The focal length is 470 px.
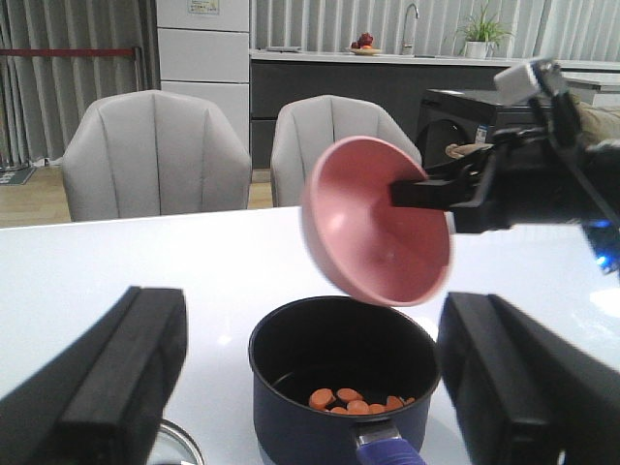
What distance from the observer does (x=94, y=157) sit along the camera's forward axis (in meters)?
1.189

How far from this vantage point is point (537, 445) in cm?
7.3

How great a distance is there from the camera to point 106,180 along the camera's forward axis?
48.02 inches

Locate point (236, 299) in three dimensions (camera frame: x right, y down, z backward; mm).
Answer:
(-101, 121, -649)

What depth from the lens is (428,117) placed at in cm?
235.2

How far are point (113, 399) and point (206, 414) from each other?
16.49 inches

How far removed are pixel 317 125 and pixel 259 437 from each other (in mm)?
1107

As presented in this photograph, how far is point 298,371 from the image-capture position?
1.652 ft

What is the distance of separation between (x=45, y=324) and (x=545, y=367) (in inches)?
24.56

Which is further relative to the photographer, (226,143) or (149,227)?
(226,143)

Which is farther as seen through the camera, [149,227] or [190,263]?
[149,227]

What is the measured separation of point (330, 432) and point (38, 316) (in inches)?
16.75

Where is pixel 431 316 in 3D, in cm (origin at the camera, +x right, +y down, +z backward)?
(16.1, 14.0, -63.4)

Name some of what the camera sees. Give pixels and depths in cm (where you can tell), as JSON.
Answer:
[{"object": "ham", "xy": [354, 399], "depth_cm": 46.7}, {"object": "handle", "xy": [387, 451]}]

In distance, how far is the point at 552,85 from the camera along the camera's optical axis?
0.304 m

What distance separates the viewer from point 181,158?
131.5cm

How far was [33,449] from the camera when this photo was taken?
0.061 m

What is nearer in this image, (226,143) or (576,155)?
(576,155)
